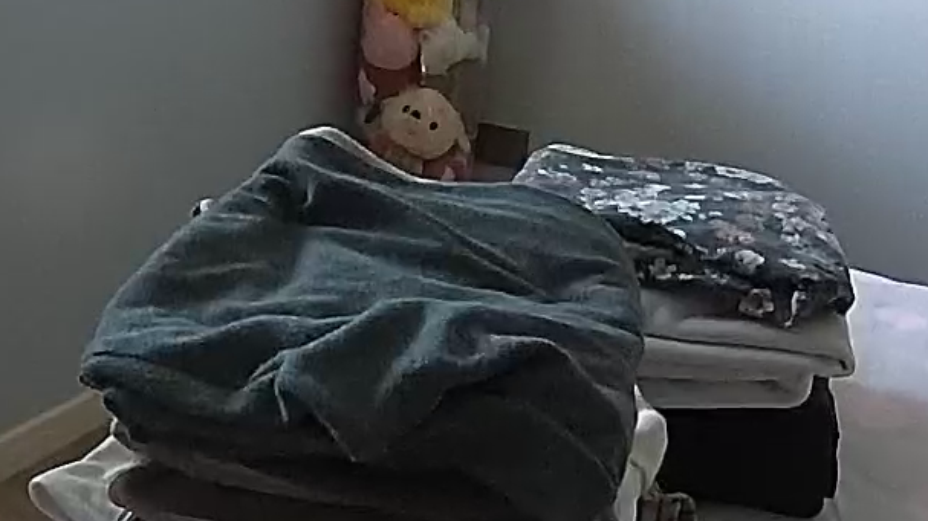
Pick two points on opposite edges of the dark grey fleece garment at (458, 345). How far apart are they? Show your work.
Actual size ≈ 20.7 cm
Endpoints: (147, 262), (633, 393)
Size in pixels = √((633 - 147)² + (393 - 262)²) = 503 px
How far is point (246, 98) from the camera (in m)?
2.009
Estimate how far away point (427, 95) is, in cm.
223.0
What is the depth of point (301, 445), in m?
0.406
